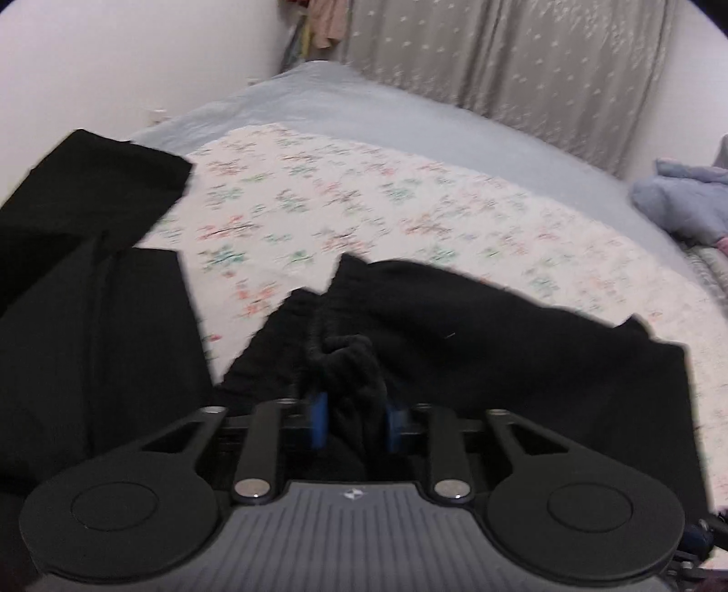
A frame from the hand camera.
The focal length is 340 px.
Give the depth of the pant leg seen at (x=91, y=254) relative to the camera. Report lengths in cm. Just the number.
17.7
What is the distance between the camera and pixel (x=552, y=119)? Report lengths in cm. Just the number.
163.4
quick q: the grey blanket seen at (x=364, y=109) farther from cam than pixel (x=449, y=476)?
Yes
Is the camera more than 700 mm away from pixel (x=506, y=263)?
No
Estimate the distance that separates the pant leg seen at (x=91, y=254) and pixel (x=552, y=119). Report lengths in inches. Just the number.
92.8
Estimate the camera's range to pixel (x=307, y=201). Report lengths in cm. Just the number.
34.5
